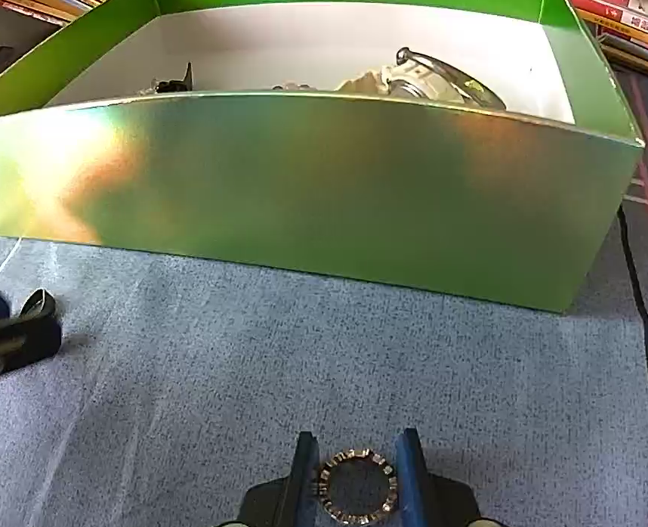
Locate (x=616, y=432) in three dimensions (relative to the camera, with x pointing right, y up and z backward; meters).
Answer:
(0.091, -0.050, -0.117)

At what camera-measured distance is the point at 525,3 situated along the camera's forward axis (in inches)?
9.39

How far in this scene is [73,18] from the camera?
1.448 feet

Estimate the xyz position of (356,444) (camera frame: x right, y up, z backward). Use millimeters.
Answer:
(9, -52, -127)

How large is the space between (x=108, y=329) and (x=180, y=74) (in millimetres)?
216

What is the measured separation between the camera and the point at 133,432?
0.136m

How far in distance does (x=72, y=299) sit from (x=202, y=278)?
0.197ft

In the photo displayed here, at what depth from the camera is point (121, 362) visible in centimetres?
15.4

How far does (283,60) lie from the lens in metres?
0.299

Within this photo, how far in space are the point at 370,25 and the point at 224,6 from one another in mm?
105

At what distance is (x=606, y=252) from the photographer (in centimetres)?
16.7

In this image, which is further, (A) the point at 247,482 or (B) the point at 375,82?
(B) the point at 375,82

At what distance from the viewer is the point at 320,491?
0.118 metres

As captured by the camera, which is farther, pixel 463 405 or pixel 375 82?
pixel 375 82

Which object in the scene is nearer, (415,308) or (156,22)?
(415,308)

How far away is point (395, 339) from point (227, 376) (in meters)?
0.057

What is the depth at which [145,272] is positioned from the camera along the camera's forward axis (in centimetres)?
18.2

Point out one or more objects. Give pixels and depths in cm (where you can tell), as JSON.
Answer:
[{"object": "studded ring", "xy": [356, 489]}, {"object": "box", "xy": [307, 200], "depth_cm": 14.2}]
